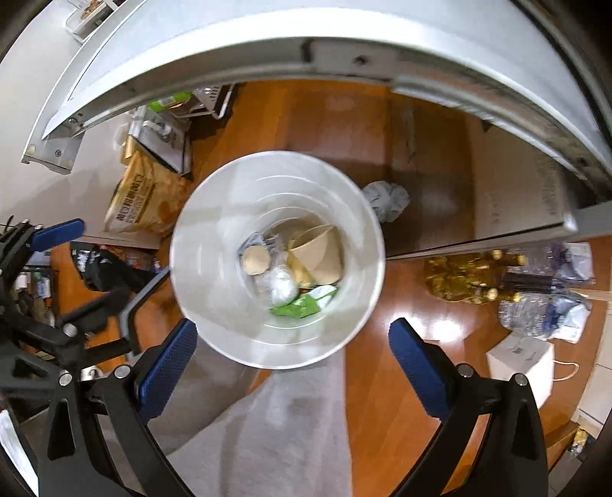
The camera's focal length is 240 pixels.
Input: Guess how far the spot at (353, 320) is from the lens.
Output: 27.2 cm
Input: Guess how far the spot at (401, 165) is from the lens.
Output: 53.6 cm
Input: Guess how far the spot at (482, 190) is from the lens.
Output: 16.6 cm
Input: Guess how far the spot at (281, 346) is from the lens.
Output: 31.4 cm
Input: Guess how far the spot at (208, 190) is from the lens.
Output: 30.1 cm
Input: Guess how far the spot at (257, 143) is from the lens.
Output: 81.5 cm
